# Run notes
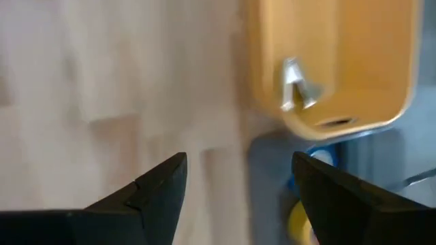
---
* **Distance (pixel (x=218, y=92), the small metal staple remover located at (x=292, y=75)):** 3.2 in
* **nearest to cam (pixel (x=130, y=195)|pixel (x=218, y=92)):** pixel (x=130, y=195)
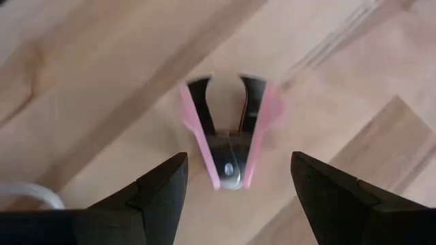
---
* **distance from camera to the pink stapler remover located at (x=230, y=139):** 4.6 in
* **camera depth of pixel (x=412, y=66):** 5.4 in
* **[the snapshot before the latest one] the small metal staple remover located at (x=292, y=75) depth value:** 9.0 in
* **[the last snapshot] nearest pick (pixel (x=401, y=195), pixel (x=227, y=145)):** pixel (x=227, y=145)
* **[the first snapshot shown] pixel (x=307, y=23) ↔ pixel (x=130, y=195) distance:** 10.0 in
